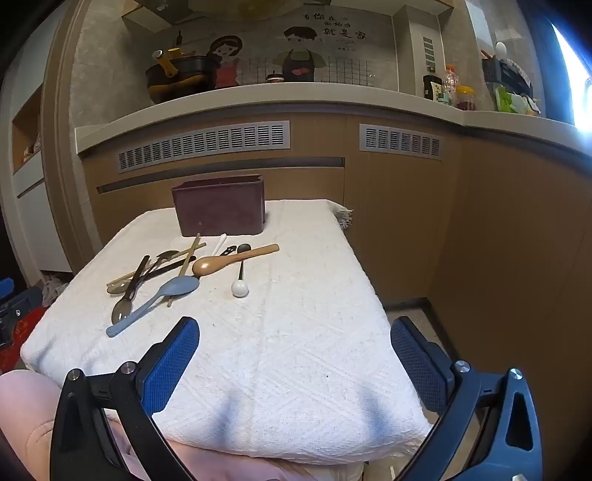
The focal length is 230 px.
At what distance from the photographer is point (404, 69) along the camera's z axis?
779 millimetres

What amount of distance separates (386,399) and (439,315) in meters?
0.807

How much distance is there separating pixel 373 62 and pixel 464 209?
90.3 cm

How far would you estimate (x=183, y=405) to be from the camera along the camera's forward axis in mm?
147

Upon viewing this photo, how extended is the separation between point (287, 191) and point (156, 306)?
1.573 ft

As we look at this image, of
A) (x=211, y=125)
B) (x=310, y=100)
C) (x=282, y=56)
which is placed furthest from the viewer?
(x=282, y=56)

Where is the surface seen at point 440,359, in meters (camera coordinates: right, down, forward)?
(0.056, 0.042, 0.067)

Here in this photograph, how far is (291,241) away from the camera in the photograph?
16.37 inches

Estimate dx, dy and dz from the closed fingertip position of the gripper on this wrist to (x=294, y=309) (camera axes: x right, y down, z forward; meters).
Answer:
(-0.001, 0.032, 0.132)

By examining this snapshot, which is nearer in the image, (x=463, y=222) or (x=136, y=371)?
(x=136, y=371)

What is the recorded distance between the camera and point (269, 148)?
578 mm

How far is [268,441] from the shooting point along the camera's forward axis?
0.127 metres

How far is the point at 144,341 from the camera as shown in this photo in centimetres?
20.6

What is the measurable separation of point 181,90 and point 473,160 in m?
1.036

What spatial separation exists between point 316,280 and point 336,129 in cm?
45.3

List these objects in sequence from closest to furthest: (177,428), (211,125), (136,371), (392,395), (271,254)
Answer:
(136,371)
(177,428)
(392,395)
(271,254)
(211,125)

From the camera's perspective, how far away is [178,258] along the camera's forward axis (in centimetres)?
37.1

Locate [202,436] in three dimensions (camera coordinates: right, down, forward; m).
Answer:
(-0.073, 0.147, 0.125)

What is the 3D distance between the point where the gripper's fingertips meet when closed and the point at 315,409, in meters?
0.097

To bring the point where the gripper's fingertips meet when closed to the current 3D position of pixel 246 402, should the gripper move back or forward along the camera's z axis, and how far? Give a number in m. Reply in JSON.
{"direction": "forward", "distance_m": 0.029}

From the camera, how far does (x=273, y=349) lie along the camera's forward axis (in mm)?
210

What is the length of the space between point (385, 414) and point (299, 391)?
7.8 centimetres

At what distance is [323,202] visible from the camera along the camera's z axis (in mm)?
614

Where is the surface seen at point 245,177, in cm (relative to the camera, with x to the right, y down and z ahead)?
(-10.5, -15.7, 46.2)

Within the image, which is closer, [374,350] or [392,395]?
[392,395]

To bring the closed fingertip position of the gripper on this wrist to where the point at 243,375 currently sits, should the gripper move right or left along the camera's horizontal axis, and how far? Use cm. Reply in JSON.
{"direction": "left", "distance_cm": 4.8}

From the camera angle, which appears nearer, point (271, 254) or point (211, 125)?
point (271, 254)
